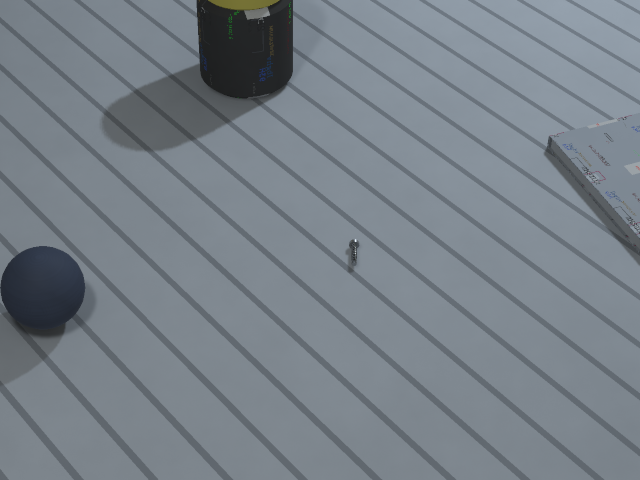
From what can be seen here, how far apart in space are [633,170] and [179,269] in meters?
0.362

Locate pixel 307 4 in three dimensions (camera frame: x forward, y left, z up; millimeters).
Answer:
(1243, 12, 218)

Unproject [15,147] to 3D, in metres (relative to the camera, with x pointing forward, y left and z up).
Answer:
(1.077, 0.244, 0.074)

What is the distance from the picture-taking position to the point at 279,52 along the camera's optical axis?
110.8cm

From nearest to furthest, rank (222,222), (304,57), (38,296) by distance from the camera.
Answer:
(38,296)
(222,222)
(304,57)

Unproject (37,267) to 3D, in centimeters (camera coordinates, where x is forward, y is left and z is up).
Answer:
(89.1, 18.8, -1.8)

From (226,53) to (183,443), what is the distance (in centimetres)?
37.3

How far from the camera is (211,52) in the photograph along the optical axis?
1.105m

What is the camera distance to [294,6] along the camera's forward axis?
124.0 cm

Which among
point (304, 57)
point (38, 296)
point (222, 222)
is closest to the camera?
point (38, 296)

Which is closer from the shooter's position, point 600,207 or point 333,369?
point 333,369

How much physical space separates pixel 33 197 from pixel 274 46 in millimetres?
232

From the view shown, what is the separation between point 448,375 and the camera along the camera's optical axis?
89.9cm

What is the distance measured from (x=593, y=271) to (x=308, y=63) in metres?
0.336

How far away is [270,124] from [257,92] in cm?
3.5

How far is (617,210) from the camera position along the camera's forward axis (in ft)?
3.313

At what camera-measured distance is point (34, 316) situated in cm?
89.4

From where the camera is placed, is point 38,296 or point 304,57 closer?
point 38,296

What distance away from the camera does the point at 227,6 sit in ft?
3.510

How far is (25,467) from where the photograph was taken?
2.745 feet

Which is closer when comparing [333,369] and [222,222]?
[333,369]

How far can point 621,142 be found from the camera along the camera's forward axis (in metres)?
1.073

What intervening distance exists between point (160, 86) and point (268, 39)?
0.367 feet
